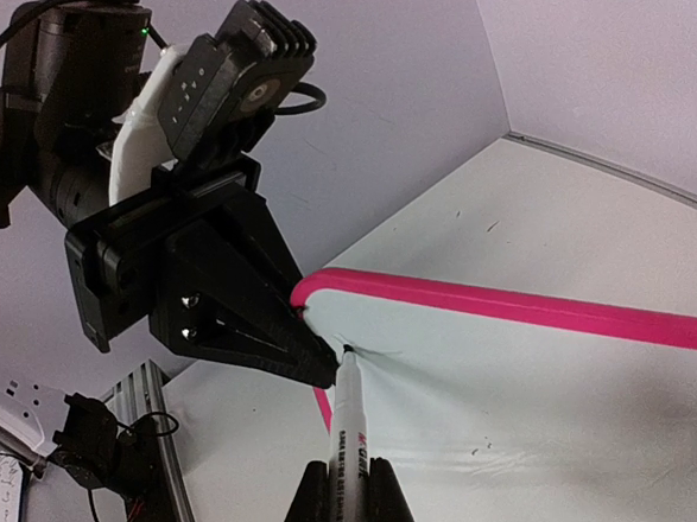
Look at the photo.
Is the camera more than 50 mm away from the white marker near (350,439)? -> Yes.
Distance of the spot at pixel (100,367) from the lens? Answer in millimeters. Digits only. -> 532
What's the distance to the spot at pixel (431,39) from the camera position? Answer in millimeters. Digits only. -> 565
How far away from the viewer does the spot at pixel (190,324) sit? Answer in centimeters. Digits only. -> 16.1
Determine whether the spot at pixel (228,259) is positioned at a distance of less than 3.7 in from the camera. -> No.
